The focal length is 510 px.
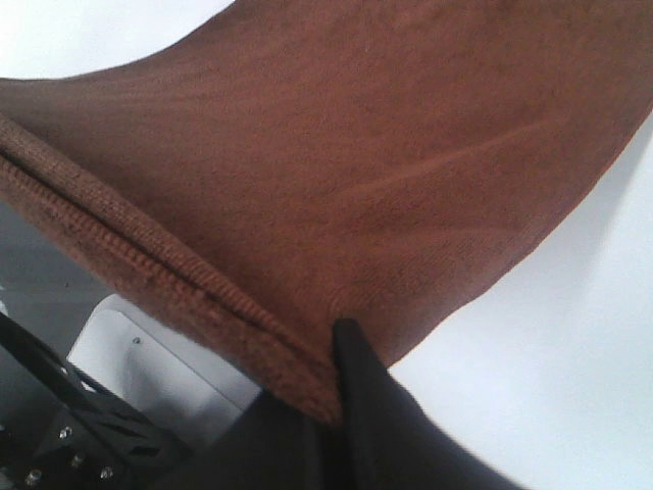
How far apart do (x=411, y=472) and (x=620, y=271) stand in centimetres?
32.1

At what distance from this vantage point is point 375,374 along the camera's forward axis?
0.091 m

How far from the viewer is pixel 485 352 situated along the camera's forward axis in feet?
1.154

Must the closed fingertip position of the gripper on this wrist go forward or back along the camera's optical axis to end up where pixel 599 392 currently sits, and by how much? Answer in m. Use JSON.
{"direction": "forward", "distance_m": 0.205}

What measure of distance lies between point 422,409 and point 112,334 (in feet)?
1.495

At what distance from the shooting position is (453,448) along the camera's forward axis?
68 mm

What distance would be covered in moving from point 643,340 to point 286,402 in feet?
1.039

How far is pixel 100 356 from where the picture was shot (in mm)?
666

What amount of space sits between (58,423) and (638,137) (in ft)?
1.601

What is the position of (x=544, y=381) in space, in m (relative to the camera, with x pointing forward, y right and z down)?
(0.337, 0.142, 0.101)

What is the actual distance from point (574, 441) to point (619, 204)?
0.154m

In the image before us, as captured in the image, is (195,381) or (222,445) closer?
(222,445)

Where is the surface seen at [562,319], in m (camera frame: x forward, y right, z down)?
(0.337, 0.155, 0.060)

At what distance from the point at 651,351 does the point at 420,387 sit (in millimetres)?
146

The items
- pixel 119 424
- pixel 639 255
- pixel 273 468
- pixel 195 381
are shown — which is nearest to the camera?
pixel 273 468

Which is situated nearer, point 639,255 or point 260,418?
point 260,418

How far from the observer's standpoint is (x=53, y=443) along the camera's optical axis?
0.421 meters

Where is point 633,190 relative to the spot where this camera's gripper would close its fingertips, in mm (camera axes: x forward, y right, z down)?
(213, 198, -55)

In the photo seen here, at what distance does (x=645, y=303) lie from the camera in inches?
12.72

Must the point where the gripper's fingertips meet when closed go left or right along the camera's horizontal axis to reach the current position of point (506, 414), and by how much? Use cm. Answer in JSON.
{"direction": "right", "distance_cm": 12.0}

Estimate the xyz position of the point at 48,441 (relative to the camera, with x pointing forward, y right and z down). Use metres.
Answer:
(0.425, -0.229, 0.177)

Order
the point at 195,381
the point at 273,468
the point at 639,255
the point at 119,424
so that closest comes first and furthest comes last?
1. the point at 273,468
2. the point at 639,255
3. the point at 119,424
4. the point at 195,381

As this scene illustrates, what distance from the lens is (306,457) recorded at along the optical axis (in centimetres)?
6.6

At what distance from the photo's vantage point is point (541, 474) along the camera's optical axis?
331 millimetres

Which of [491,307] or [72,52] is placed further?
[72,52]

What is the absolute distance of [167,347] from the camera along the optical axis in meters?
0.632

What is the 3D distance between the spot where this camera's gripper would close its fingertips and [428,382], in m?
0.264
